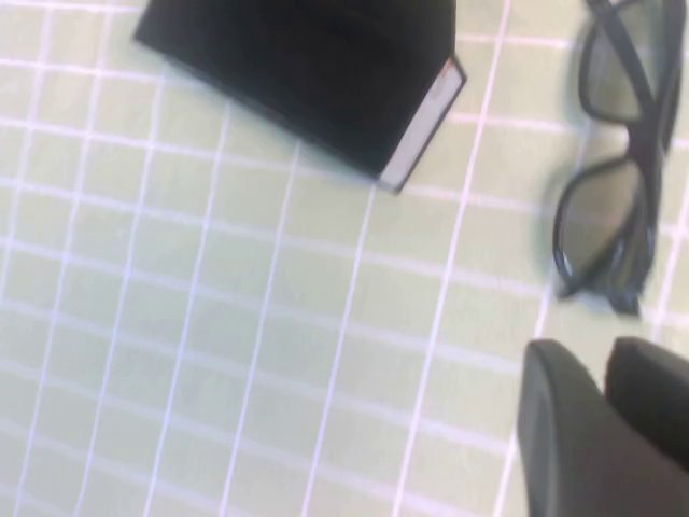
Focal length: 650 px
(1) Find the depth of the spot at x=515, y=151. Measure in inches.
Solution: 12 in, roughly.
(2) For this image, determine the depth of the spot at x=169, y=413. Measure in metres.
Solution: Estimated at 0.38 m.
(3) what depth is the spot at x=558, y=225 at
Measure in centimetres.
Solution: About 31 cm from the camera.
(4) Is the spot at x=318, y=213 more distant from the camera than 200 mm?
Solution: yes
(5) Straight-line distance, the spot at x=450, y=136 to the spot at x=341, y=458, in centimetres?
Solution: That's roughly 17 cm.
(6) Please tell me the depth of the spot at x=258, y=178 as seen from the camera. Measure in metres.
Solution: Roughly 0.37 m from the viewpoint.
